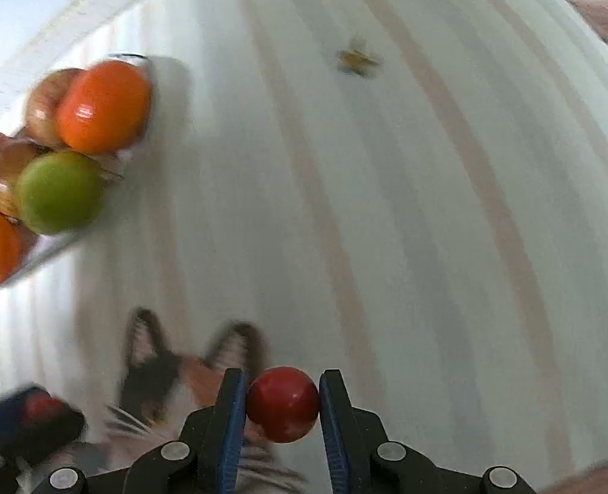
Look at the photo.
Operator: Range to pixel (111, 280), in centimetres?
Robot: ~22.2 centimeters
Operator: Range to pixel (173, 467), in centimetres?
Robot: ~6.5 centimeters
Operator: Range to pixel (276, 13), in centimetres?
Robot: ~23.8 centimeters
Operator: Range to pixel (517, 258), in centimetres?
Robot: ~15.8 centimeters
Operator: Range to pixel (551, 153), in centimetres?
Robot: ~16.4 centimeters
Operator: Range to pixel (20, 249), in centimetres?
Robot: ~22.6 centimeters
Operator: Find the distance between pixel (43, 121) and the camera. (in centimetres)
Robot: ~20.3 centimeters
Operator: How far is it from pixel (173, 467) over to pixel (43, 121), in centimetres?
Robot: ~24.8 centimeters
